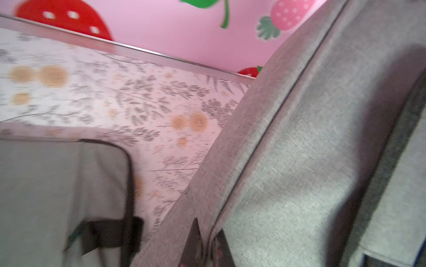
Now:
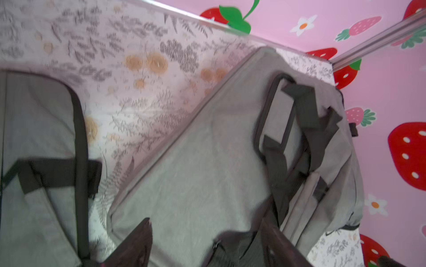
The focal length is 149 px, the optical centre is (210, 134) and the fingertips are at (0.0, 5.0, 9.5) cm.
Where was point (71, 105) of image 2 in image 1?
[124, 165]
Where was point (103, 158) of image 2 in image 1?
[145, 215]
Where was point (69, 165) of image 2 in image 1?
[119, 226]
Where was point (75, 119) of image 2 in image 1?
[127, 180]
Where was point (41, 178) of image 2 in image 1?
[98, 238]
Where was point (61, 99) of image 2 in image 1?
[117, 160]
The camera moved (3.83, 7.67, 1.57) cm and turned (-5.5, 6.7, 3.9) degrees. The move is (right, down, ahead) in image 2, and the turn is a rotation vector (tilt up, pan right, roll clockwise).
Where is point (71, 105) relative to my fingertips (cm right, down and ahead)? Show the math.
Match in image 1: (124, 165)
Lens distortion: small, but non-square pixels can throw off triangulation
Depth ≈ 21.4 cm
Right of the camera ≈ -20.0 cm
Down from the camera ≈ -3.9 cm
Offset = (right, down, depth) - fingertips = (-20.0, -3.9, 21.4) - (0.0, 5.0, 9.5) = (-20.0, -8.9, 11.9) cm
Between the fingers? no
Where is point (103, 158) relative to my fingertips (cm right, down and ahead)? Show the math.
Match in image 1: (145, 215)
Lens distortion: small, but non-square pixels can throw off triangulation
Depth ≈ 23.5 cm
Right of the camera ≈ -16.8 cm
Down from the camera ≈ 3.6 cm
Offset = (right, down, depth) - fingertips = (-16.8, 3.6, 23.5) - (0.0, 5.0, 9.5) = (-16.8, -1.4, 14.0) cm
Between the fingers? no
